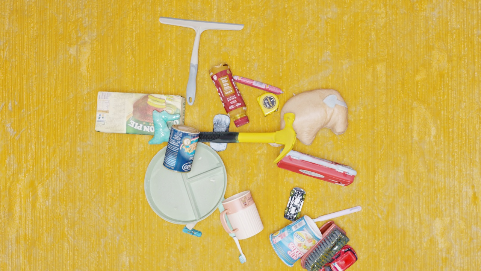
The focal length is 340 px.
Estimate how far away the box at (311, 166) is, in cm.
90.6
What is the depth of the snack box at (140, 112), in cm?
96.4
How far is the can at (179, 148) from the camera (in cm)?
89.5
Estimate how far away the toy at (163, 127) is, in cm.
91.0
